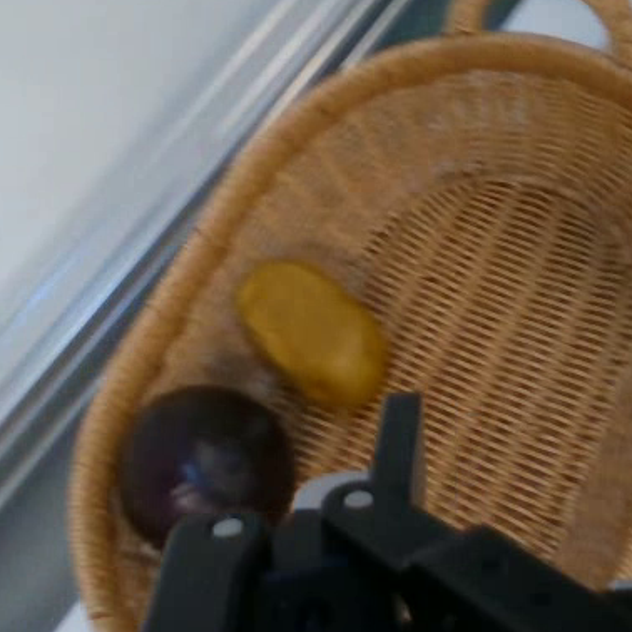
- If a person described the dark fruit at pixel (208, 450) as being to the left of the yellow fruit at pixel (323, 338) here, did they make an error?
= no
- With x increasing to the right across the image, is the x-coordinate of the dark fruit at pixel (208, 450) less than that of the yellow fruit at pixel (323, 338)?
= yes
